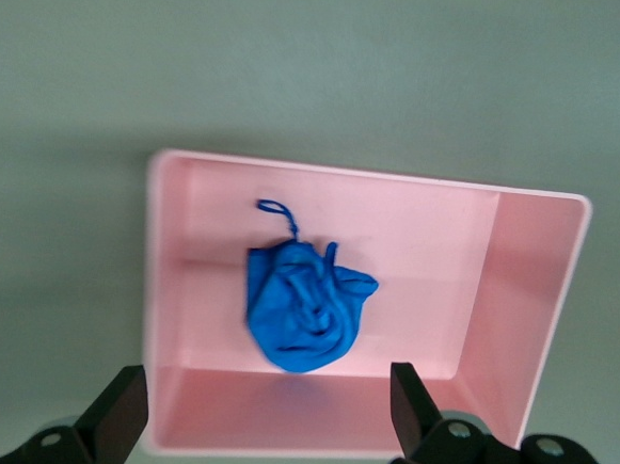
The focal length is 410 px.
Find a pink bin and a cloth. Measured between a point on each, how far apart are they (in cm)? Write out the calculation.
Pink bin: pixel (472, 261), depth ≈ 41.2 cm
Cloth: pixel (304, 308), depth ≈ 36.2 cm
Difference across the image ≈ 17.3 cm
Depth difference = 41.2 - 36.2 = 5.0 cm
Straight-line distance = √(difference across the image² + depth difference²) = √(17.3² + 5.0²) = 18.0 cm
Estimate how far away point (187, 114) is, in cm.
35.1
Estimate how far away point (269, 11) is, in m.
0.336
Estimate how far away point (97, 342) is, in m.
0.399
